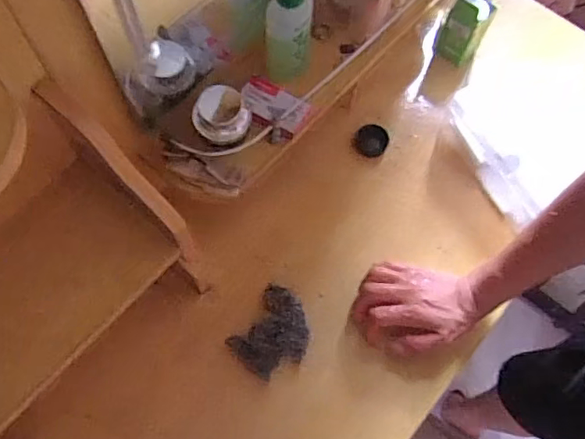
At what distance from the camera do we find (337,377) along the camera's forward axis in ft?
1.839

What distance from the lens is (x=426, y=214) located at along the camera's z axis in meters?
0.638

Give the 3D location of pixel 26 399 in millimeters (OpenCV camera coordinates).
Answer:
(-192, 130, 402)

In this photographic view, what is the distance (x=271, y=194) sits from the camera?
627 mm

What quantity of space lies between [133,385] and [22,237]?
0.203 m

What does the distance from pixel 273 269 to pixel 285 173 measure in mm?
113

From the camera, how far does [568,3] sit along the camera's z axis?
1.294 m

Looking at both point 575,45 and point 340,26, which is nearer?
point 340,26

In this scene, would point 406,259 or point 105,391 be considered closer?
point 105,391

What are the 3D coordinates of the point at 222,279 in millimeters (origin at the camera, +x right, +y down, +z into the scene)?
(-75, 64, 596)

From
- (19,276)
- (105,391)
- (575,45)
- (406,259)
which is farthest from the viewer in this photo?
(575,45)

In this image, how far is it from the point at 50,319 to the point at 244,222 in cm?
24.3

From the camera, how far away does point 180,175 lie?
20.69 inches

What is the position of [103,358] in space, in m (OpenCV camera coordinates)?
(-0.189, 0.139, 0.557)

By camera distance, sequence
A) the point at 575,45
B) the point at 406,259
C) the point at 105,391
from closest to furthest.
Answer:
the point at 105,391 → the point at 406,259 → the point at 575,45

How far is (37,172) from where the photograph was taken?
441 millimetres

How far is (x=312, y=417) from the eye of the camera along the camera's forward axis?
556 millimetres

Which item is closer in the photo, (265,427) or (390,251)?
(265,427)

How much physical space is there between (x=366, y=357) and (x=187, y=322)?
189 millimetres

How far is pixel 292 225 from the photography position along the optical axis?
0.621 meters

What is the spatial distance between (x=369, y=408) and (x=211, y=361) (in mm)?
166

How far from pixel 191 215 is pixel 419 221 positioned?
0.833 ft

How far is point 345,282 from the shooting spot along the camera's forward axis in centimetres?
60.2
